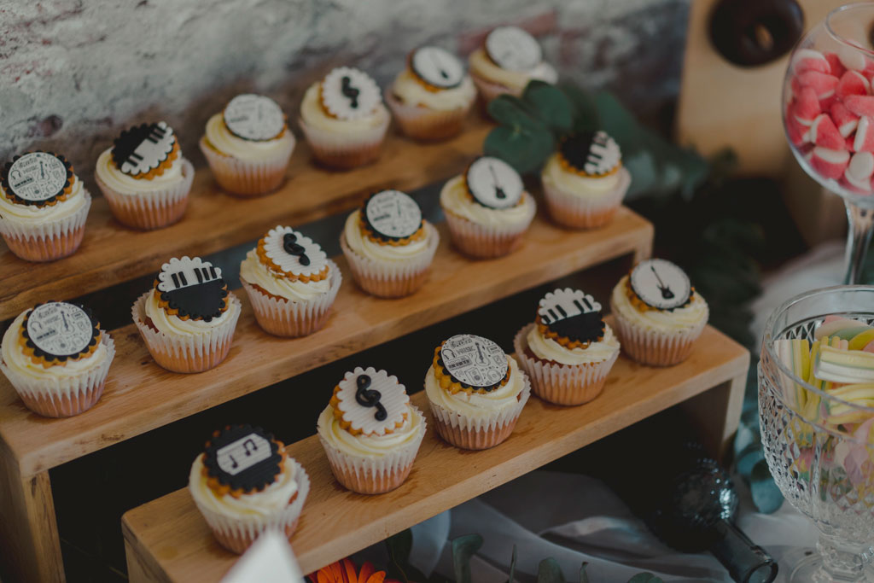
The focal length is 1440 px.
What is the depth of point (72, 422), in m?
0.920
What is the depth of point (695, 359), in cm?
103.3
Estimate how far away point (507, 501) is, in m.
1.074
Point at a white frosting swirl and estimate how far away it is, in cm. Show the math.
Position in the image: (245, 501)
Opposite edges: (189, 490), (294, 495)
Apparent size = √((294 - 189)² + (495 - 490)²) = 105 px
Real size ≈ 6.2 cm
Depth = focal length · real size / apparent size = 1440 · 6.2 / 105 = 85.0 cm
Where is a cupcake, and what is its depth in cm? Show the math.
Position in the image: (247, 486)
Opposite edges: (217, 431), (286, 536)
Apparent size = √((286 - 217)² + (536 - 431)²) = 126 px
Real size ≈ 7.5 cm
Depth = focal length · real size / apparent size = 1440 · 7.5 / 126 = 85.7 cm
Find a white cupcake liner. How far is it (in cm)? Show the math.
Position in the image: (259, 521)
Opposite edges: (214, 531), (308, 493)
Apparent size = √((308 - 214)² + (531 - 493)²) = 101 px
Real size ≈ 6.1 cm
Depth = focal length · real size / apparent size = 1440 · 6.1 / 101 = 87.0 cm
